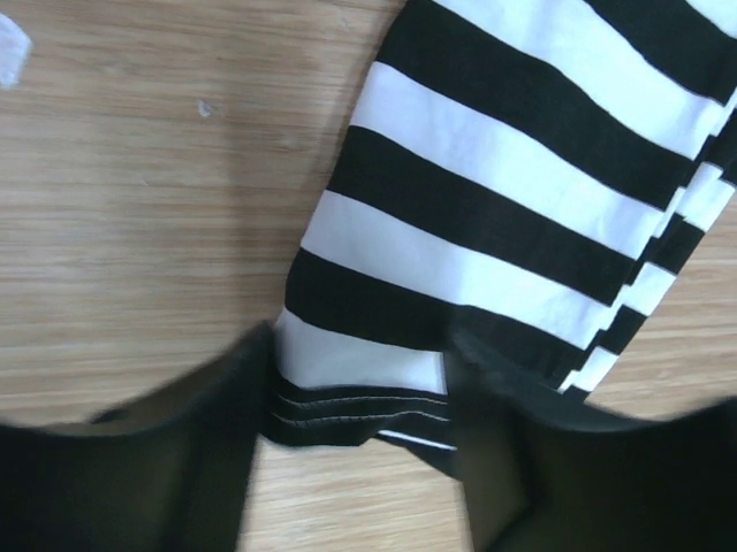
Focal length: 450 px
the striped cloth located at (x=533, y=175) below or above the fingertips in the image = Above
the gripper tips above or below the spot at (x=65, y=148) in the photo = Below
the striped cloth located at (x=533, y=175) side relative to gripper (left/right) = Right
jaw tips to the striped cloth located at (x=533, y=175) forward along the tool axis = 3.5cm
